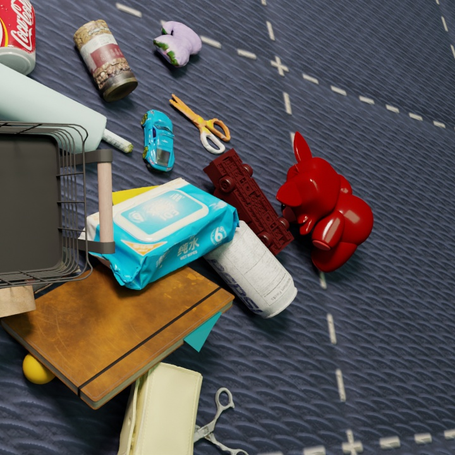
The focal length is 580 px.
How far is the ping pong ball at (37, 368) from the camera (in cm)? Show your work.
Endpoints: (24, 357), (50, 381)
Actual size ≈ 4.0 cm
Size in the image = √((50 - 24)² + (381 - 357)²) = 35 px
Depth = focal length · actual size / size in the image = 580 · 4.0 / 35 = 66.3 cm
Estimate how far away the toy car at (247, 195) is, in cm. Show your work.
Endpoints: (211, 160), (290, 242)
Actual size ≈ 17.6 cm
Size in the image = √((290 - 211)² + (242 - 160)²) = 114 px
Depth = focal length · actual size / size in the image = 580 · 17.6 / 114 = 89.5 cm
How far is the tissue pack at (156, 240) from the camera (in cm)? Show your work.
Endpoints: (112, 274), (235, 208)
Actual size ≈ 18.3 cm
Size in the image = √((235 - 112)² + (274 - 208)²) = 140 px
Depth = focal length · actual size / size in the image = 580 · 18.3 / 140 = 75.8 cm
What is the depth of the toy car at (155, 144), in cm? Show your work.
Endpoints: (157, 110), (159, 171)
Actual size ≈ 9.2 cm
Size in the image = √((159 - 157)² + (171 - 110)²) = 61 px
Depth = focal length · actual size / size in the image = 580 · 9.2 / 61 = 87.5 cm
